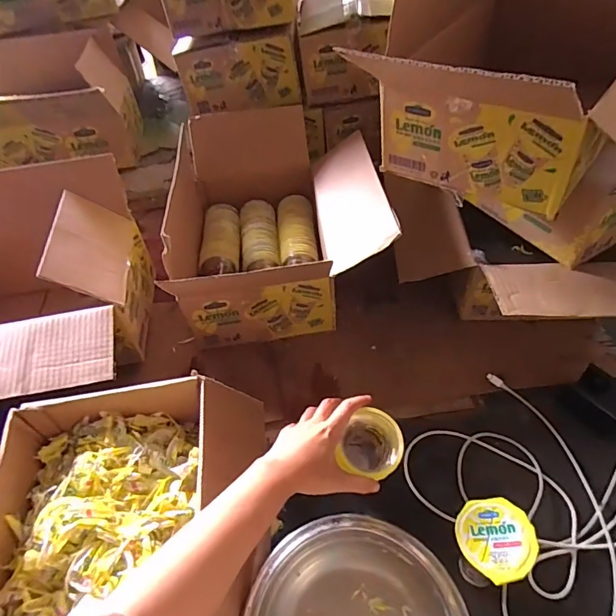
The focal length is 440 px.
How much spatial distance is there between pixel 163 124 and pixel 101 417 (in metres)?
1.022

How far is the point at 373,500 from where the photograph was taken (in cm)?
58.8

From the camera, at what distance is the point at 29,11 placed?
108.5cm

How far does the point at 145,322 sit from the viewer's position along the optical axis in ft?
2.536

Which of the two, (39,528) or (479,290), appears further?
(479,290)

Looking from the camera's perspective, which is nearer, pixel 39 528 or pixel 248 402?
pixel 39 528

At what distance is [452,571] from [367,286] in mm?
465

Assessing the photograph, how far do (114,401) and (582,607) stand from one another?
0.623 metres

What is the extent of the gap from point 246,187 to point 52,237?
1.265ft

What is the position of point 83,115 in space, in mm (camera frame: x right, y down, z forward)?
(-480, -410, 934)

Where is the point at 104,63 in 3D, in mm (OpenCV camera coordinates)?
(-486, -583, 1045)

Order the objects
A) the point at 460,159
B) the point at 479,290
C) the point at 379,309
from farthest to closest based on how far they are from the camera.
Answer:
the point at 379,309, the point at 479,290, the point at 460,159

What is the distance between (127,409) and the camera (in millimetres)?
632

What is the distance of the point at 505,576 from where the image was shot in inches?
16.42

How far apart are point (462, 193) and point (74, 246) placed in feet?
1.868

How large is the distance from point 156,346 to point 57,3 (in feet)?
3.167

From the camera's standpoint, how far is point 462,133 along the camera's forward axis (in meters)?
0.526

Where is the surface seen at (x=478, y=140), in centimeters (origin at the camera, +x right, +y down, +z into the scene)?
(20.2, -19.9, 52.1)

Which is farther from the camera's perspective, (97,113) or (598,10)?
(97,113)

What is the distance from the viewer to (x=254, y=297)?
68.5cm

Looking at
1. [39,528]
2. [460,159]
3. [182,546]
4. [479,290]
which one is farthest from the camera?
[479,290]

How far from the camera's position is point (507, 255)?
0.861 meters

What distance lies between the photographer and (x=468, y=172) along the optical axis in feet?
1.834
